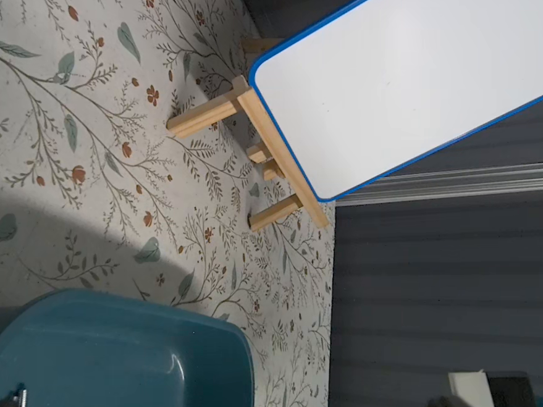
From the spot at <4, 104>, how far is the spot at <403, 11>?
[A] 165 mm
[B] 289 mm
[B] 289 mm
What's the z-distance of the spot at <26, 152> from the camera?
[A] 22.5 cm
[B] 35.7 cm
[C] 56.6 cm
[A] 22.5 cm
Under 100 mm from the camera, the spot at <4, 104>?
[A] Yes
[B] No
[B] No
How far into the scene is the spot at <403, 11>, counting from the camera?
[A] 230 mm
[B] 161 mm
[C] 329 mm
[C] 329 mm
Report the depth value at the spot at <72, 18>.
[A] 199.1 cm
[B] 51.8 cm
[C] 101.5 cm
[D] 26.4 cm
[D] 26.4 cm
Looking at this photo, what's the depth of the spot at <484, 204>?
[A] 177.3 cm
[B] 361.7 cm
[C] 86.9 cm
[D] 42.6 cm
[C] 86.9 cm
